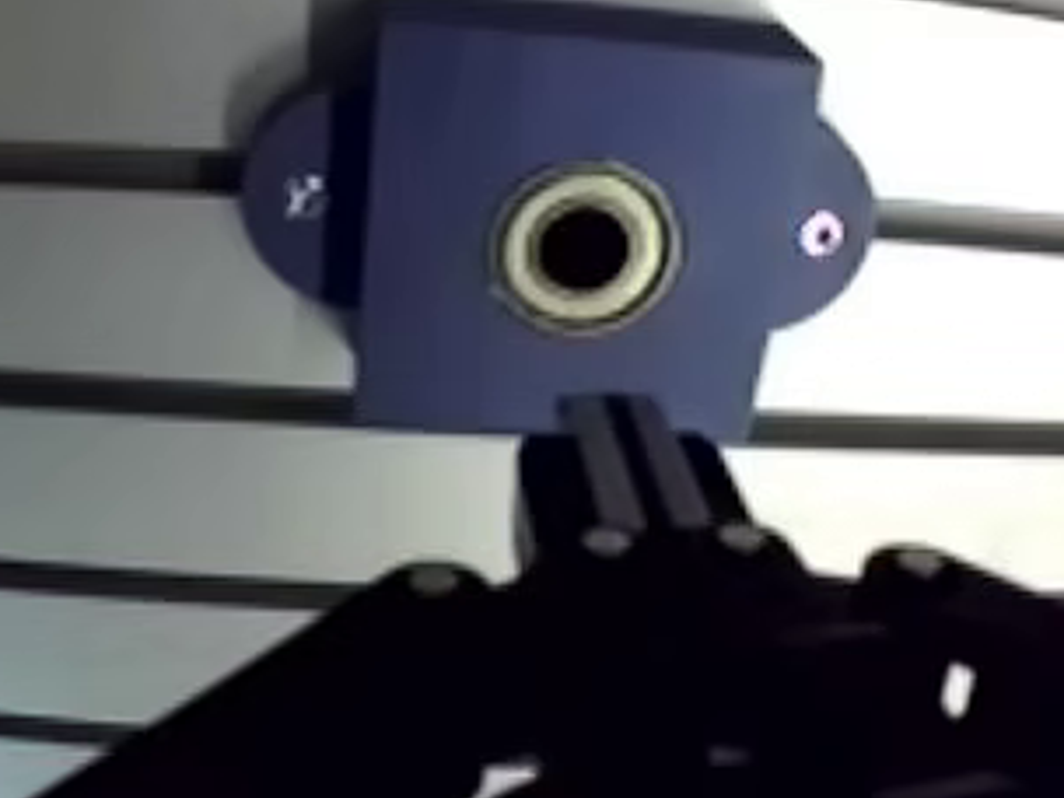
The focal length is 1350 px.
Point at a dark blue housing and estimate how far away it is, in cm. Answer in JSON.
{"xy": [439, 138], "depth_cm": 22.0}
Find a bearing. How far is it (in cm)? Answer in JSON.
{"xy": [589, 250], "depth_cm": 23.0}
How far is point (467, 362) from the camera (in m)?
0.239
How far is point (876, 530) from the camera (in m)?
0.289
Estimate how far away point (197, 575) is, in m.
0.301
